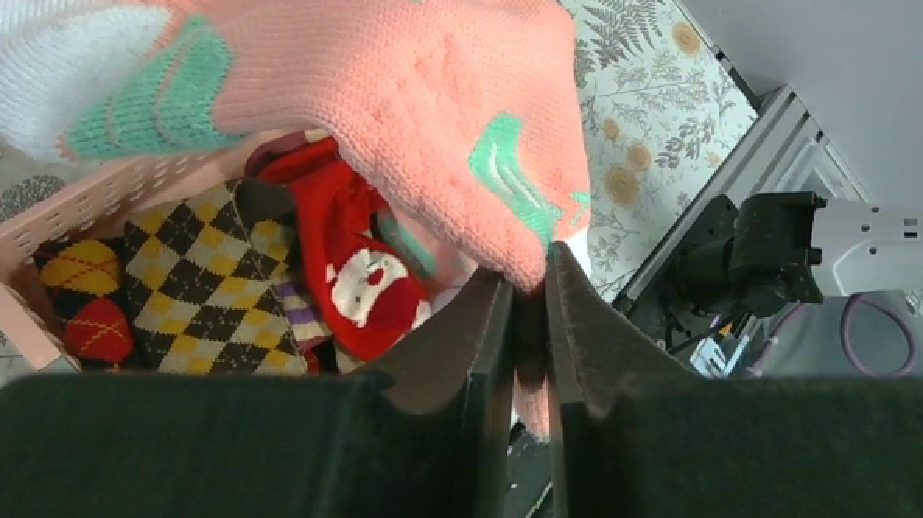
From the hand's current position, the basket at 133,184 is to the left.
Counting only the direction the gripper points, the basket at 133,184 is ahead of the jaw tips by 149 millimetres.
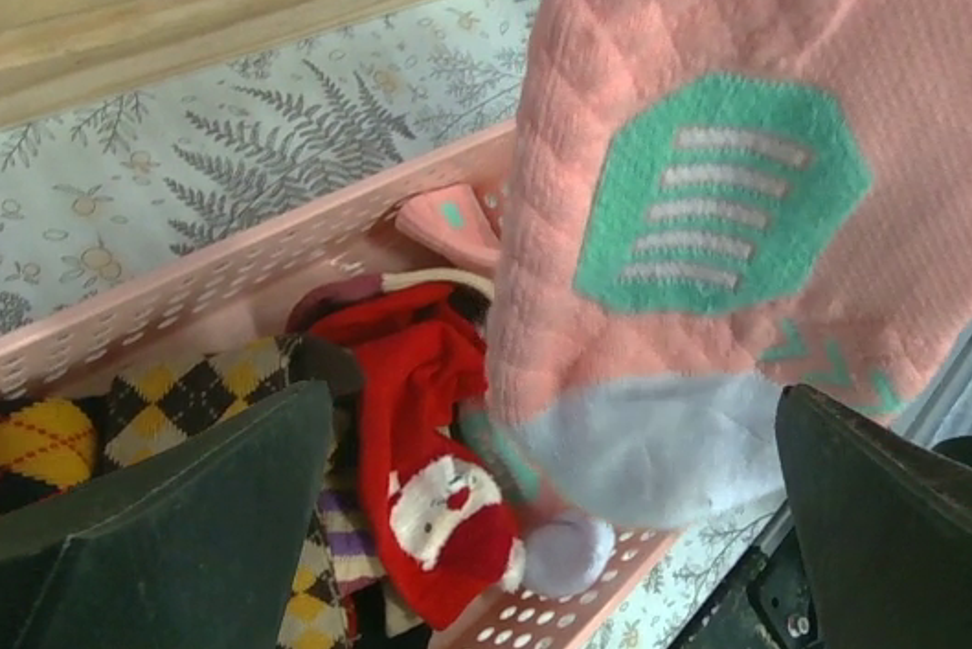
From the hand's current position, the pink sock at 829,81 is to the right.
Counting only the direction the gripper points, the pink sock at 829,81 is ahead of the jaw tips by 14 millimetres.
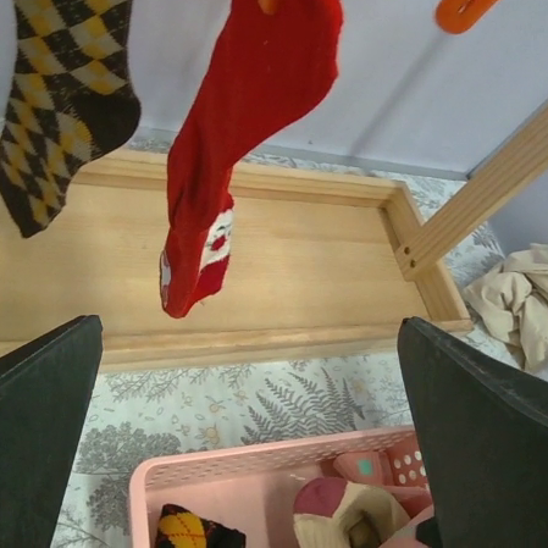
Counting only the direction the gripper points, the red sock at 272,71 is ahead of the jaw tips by 82 millimetres.
